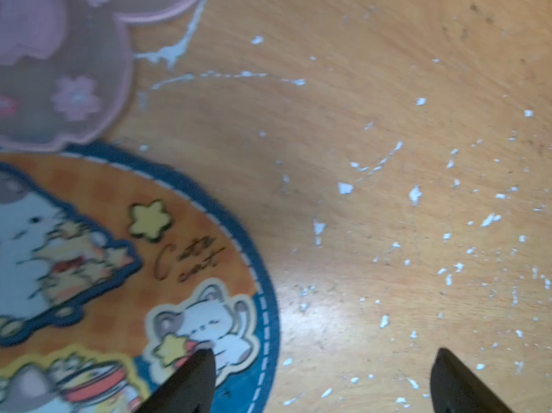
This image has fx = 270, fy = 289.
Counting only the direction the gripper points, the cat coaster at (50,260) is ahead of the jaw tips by 0.02m.
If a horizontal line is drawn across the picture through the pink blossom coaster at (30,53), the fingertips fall below it.
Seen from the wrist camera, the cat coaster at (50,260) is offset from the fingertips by 0.10m to the left.
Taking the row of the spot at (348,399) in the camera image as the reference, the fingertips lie above it.
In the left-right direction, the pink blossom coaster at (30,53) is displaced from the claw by 0.10m to the left.
